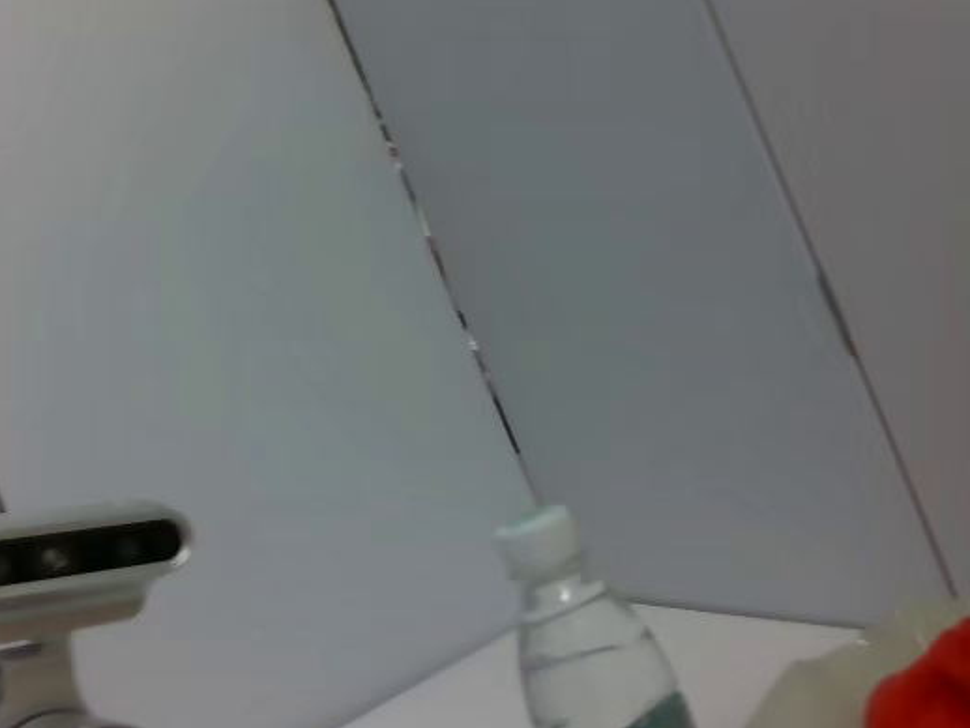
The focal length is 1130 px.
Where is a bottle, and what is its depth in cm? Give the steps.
Location: (602, 689)
Endpoints: (521, 672), (644, 626)
Apparent size = sqrt((644 - 521)^2 + (672 - 626)^2) = 131 px
Real size ≈ 5.1 cm
Depth = focal length * real size / apparent size = 1130 * 5.1 / 131 = 44.0 cm
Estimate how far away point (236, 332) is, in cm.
89.1
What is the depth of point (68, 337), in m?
0.84
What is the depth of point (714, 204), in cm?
66.0
